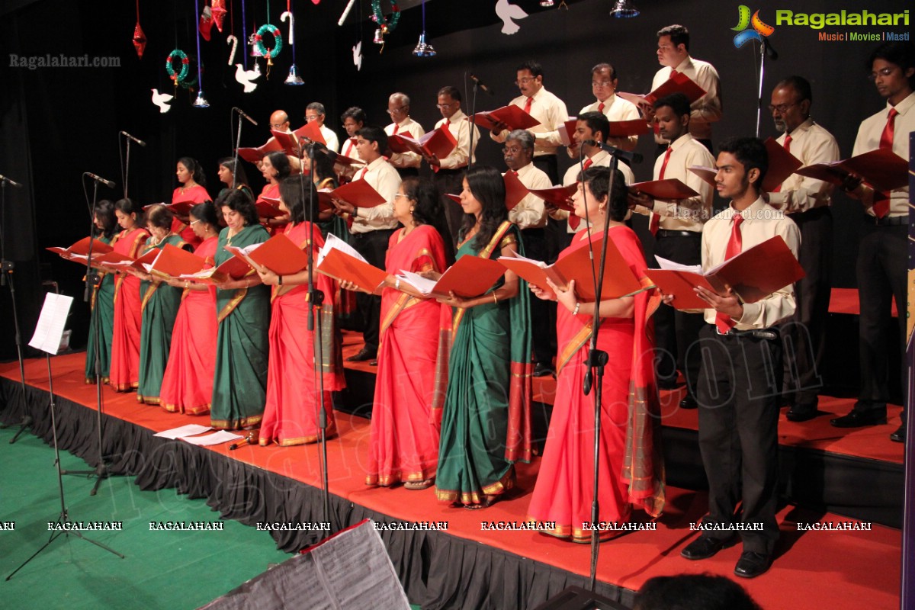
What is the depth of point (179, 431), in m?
4.344
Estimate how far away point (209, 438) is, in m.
4.156
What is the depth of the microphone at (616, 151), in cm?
195.1
